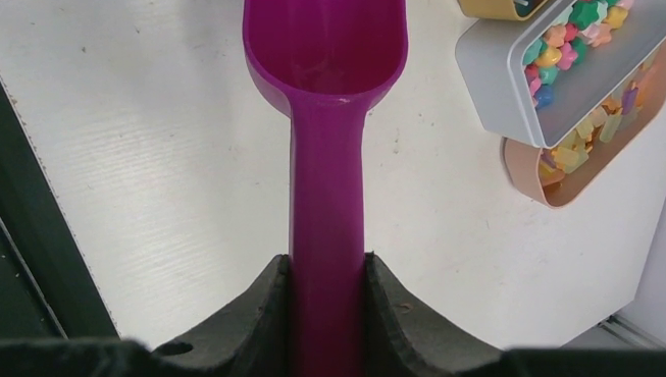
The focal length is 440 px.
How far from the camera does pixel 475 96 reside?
37.0cm

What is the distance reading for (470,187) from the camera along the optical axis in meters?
0.417

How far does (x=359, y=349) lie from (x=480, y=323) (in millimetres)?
443

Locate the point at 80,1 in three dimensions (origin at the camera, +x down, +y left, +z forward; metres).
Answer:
(-0.095, 0.128, 0.225)

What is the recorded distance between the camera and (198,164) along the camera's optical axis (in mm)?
283

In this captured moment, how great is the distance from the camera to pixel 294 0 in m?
0.154

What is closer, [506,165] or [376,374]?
[376,374]

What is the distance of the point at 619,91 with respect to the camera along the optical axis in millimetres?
418

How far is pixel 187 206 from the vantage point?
11.40 inches

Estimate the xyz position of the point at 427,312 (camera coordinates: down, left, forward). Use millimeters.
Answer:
(27, -20, 93)

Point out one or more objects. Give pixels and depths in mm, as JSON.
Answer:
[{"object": "grey tin", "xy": [510, 83], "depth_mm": 319}, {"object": "magenta scoop", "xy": [326, 113], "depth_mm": 128}]

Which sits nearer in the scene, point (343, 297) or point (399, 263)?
point (343, 297)

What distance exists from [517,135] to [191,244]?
0.268 metres

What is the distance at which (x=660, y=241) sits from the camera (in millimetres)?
652

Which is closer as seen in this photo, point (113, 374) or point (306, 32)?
point (113, 374)

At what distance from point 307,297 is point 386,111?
24.3 cm

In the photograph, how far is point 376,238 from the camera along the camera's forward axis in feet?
1.256

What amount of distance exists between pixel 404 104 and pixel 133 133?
0.642ft
